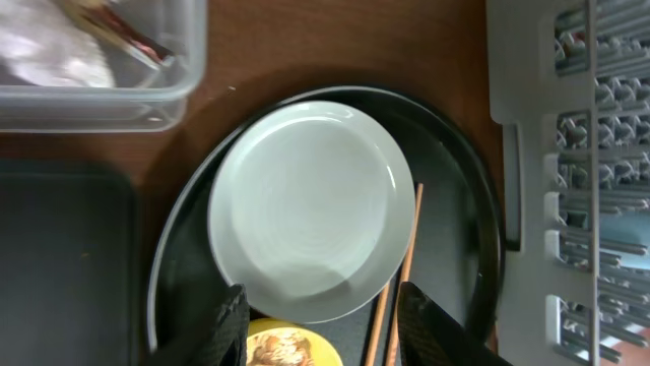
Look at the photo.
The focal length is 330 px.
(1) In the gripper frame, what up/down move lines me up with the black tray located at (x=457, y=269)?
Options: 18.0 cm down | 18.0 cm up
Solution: 18.0 cm down
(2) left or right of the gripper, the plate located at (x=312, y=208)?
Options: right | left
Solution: left
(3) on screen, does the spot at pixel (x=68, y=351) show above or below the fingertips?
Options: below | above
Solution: below
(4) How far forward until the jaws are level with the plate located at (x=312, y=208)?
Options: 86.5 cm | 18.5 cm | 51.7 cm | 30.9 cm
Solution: 18.5 cm
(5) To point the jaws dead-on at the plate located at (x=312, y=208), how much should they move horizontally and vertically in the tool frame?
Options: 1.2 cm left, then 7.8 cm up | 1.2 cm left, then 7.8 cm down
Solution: 1.2 cm left, then 7.8 cm down
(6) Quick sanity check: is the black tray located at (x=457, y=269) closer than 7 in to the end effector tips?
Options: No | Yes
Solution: No
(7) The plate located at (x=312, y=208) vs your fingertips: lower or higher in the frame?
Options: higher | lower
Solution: higher
